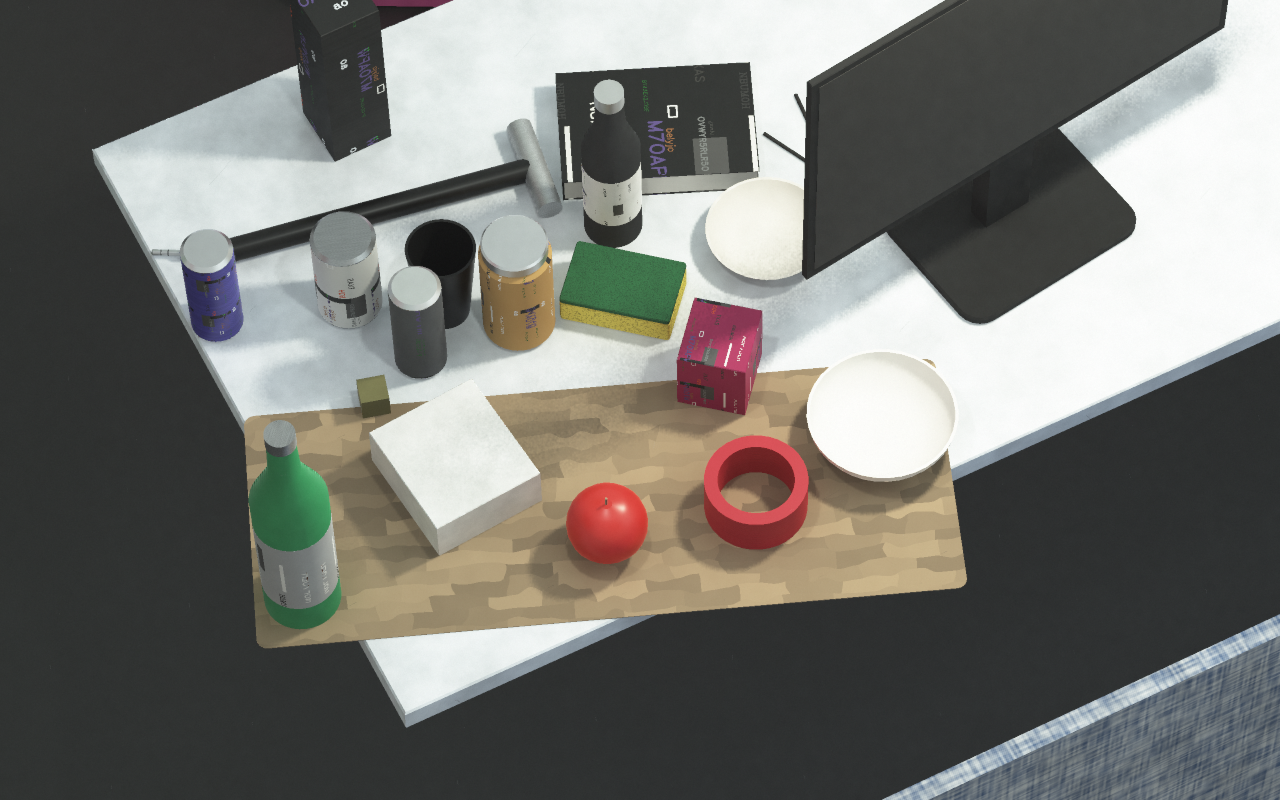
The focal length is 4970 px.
[request] Calculate the distance from the block at (x=373, y=396) to the bottle at (x=294, y=535).
[reply] About 0.30 metres apart.
[request] what depth is the block at (x=373, y=396) at
[reply] The depth is 4.95 metres.
[request] Say the depth of the cup at (x=447, y=261).
[reply] That's 5.01 metres.
[request] What's the camera's distance to the point at (x=356, y=154)?
[reply] About 5.14 metres from the camera.
[request] The bottle at (x=294, y=535) — depth?
[reply] It's roughly 4.69 metres from the lens.
